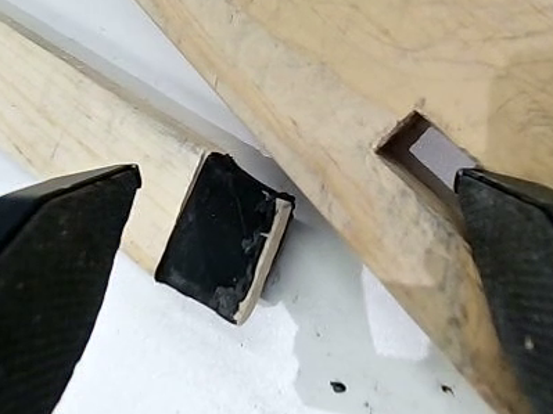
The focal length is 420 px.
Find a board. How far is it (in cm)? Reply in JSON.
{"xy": [53, 115], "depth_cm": 13.9}
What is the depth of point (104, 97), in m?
0.136
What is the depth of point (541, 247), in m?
0.067
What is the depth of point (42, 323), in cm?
6.8
